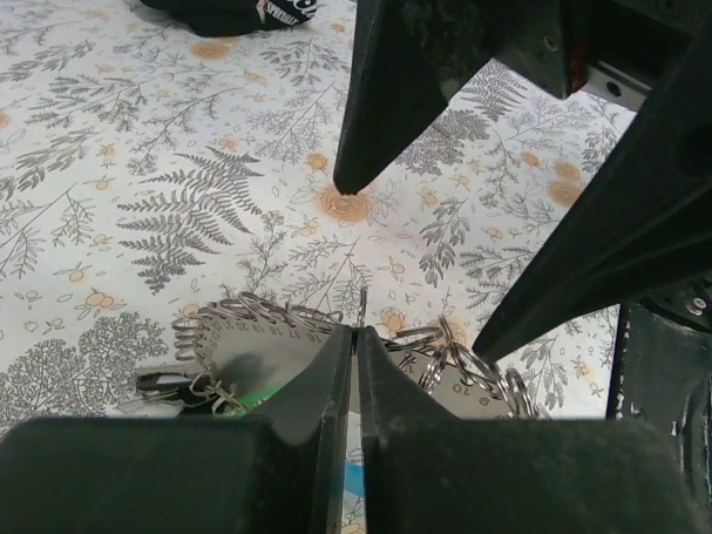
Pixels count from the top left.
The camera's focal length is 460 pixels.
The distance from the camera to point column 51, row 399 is 9.7 in.
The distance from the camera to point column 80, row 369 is 10.2 in.
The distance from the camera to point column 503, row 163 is 17.7 in.
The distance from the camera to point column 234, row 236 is 13.3 in.
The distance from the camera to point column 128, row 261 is 12.2 in.
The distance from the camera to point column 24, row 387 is 9.8 in.
